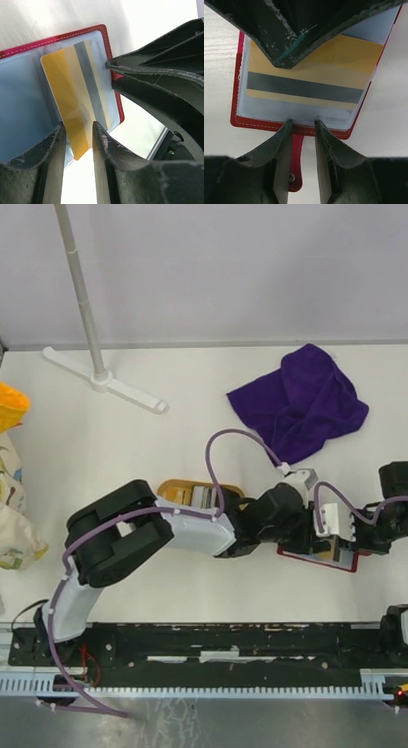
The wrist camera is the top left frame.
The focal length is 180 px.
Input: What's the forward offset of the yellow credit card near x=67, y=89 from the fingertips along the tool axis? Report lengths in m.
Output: 0.015 m
